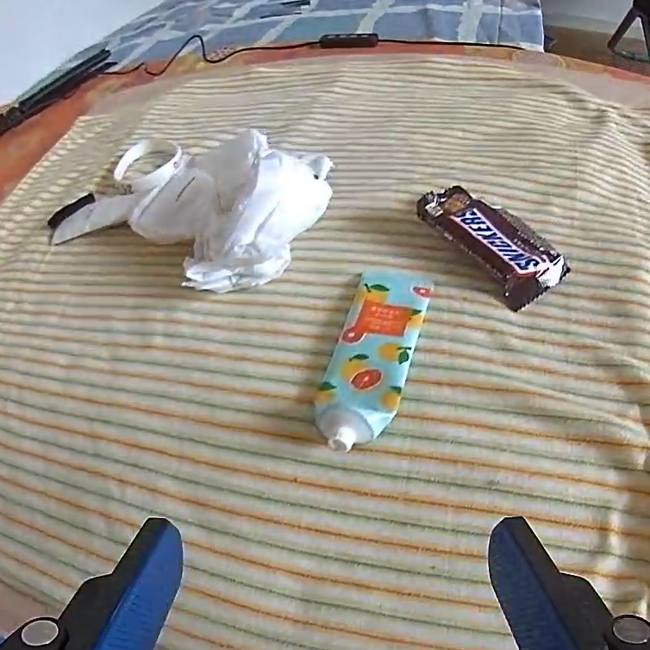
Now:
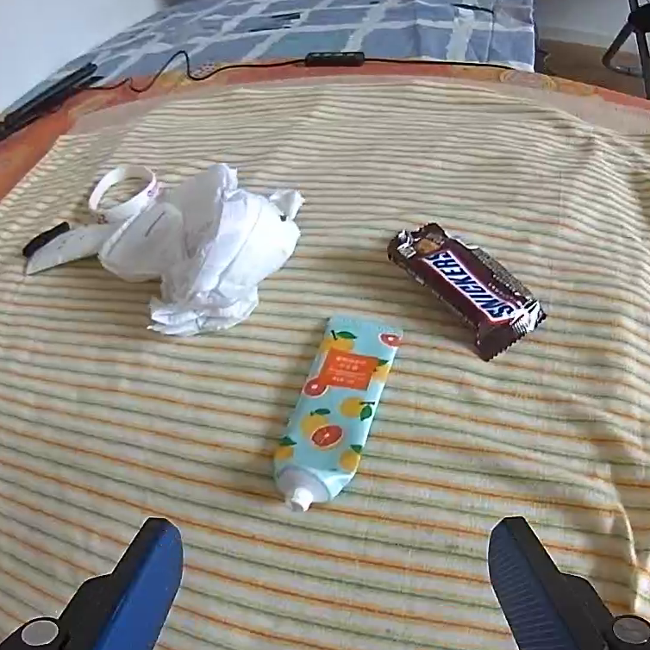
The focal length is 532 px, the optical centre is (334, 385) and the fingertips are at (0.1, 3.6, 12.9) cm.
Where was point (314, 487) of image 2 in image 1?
[357, 425]
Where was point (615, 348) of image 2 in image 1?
[637, 300]
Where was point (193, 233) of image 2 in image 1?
[227, 192]
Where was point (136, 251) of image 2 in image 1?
[167, 214]
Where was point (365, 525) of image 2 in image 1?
[406, 464]
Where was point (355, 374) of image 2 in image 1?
[390, 323]
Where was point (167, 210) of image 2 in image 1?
[197, 176]
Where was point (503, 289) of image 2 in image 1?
[528, 244]
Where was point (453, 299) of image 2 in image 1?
[481, 253]
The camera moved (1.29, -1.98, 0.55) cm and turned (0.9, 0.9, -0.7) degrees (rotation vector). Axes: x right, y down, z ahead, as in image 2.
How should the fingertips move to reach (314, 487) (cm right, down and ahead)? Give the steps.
In image 1: (357, 425)
Lens distortion: small
Corrected for the turn = (357, 425) rotated by (-0.9, -0.9, 0.7) degrees = (348, 434)
Parallax in y = 434 − 487 = -53 px
Pixels from centre = 434 − 385 = 49 px
Depth = (focal length × move down − pixels from centre × move ahead) / parallax = (532 × (-1.98) − 49 × 0.55) / (-53) = (-1053.36 − 26.95) / (-53) = -1080.31 / (-53) = 20.4 cm
Right of the camera = (x − centre x) × depth / focal length = (314 − 334) × 20.4 / 532 = -0.8 cm
Down from the camera = (y − centre y) × depth / focal length = (487 − 385) × 20.4 / 532 = 3.9 cm
From the fingertips = (right, down, depth) − fingertips = (-0.8, 3.9, 20.4) − (0.1, 3.6, 12.9) = (-0.9, 0.3, 7.5) cm
Is that point where the fingertips would close? no
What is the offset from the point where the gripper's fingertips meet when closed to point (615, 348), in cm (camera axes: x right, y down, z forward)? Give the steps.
In image 1: (637, 300)
Lens distortion: too large to triangulate
Depth by eye ≈ 23.5 cm
Right of the camera ≈ 13.8 cm
Down from the camera ≈ -1.8 cm
From the fingertips = (right, down, depth) − fingertips = (13.8, -1.8, 23.5) − (0.1, 3.6, 12.9) = (13.7, -5.4, 10.6) cm
Is that point where the fingertips would close? no
